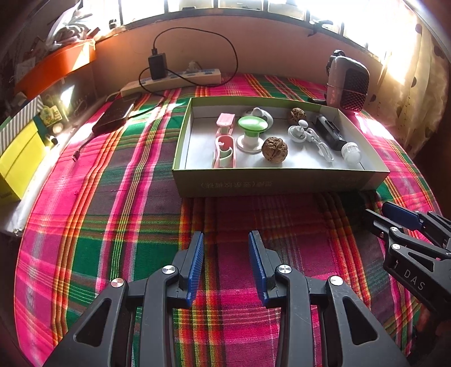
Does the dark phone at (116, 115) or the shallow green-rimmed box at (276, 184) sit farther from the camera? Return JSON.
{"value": "dark phone"}

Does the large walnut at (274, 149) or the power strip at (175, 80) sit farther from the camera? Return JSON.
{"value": "power strip"}

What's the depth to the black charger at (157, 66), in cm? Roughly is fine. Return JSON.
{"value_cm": 31}

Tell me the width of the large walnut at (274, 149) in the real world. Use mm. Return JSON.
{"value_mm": 27}

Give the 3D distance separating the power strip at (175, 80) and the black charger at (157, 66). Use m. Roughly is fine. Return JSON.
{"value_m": 0.07}

